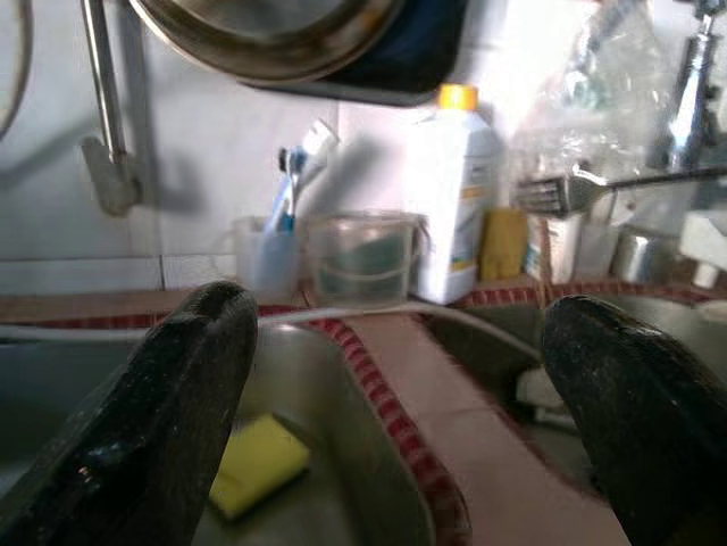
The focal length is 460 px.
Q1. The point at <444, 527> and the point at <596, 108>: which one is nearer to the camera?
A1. point at <444, 527>

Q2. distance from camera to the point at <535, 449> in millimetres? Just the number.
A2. 301

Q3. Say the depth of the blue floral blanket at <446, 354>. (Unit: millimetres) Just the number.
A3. not in frame

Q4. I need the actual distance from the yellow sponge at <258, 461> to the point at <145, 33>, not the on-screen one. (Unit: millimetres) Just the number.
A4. 416

